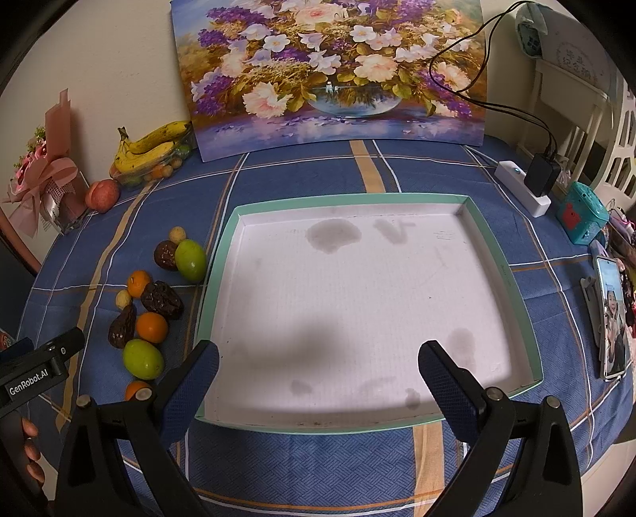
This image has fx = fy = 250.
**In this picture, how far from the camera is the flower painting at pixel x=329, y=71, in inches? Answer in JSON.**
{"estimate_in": 12.1}

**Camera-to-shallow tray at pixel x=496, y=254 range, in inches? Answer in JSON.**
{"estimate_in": 8.2}

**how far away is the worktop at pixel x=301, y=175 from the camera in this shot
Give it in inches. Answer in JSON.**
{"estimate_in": 13.2}

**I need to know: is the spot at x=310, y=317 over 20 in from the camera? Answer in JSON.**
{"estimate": false}

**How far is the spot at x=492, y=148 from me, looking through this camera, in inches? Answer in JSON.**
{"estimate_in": 15.0}

